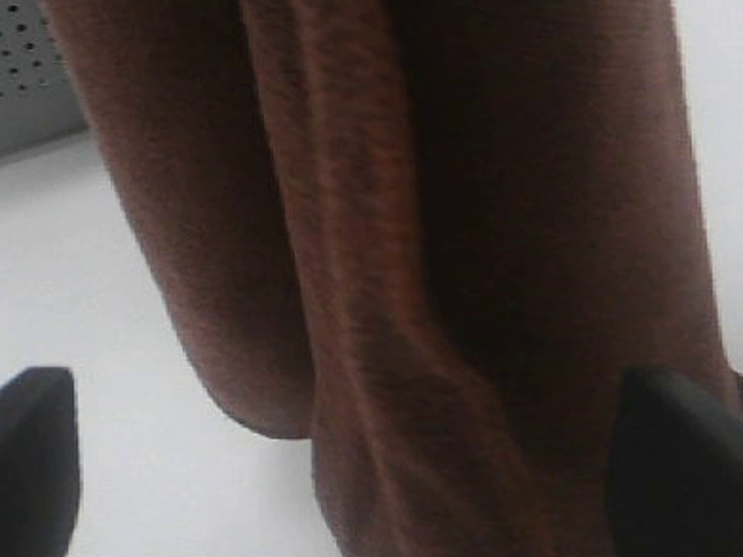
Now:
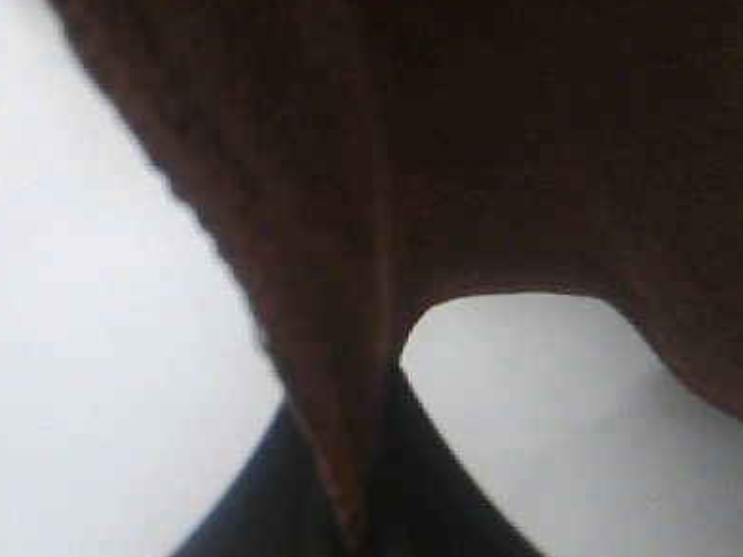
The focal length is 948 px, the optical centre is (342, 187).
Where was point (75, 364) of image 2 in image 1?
out of view
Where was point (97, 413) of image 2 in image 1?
out of view
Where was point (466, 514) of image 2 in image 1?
on the gripper
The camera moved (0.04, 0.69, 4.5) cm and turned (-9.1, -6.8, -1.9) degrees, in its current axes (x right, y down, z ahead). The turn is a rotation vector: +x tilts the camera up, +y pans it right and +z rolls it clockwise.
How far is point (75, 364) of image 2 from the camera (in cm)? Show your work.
Same point in image 1: out of view, so can't triangulate
Depth by eye: about 22.3 cm
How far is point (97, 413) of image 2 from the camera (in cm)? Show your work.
Same point in image 1: out of view, so can't triangulate
Depth by eye: about 21.9 cm
